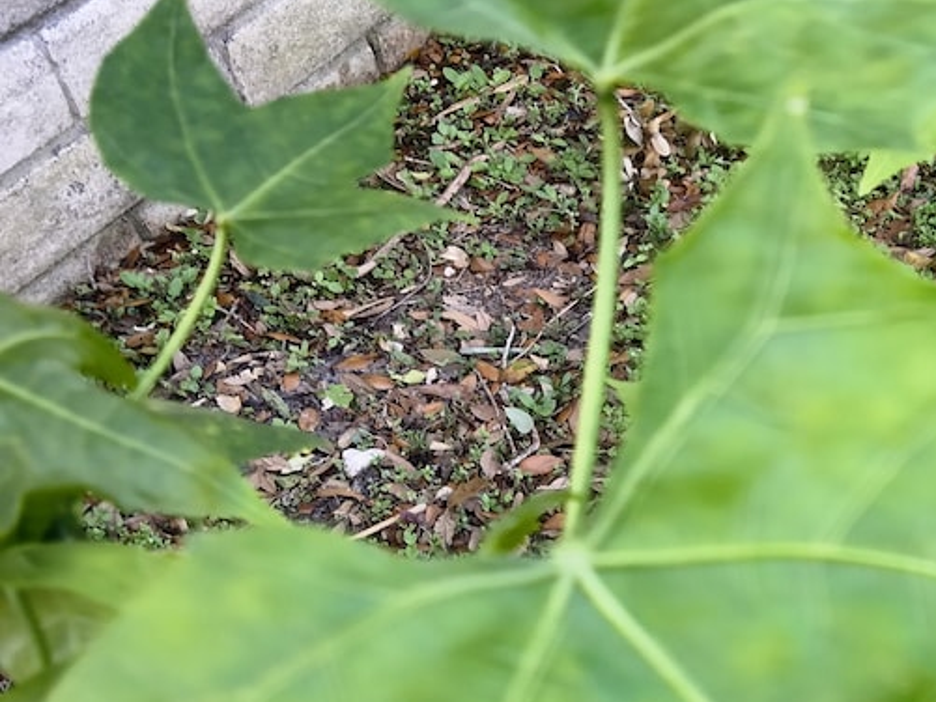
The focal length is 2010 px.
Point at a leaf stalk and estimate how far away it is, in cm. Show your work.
Location: (598, 312)
Edge pixels: (578, 533), (613, 90)
Size in the image = sqrt((613 - 578)**2 + (533 - 90)**2) = 444 px
Physical size ~ 10.9 cm
Distance = focal length * physical size / size in the image = 2010 * 10.9 / 444 = 49.3 cm
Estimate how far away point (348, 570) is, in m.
0.44
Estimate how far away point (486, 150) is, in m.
1.85
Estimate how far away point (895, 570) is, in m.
0.44
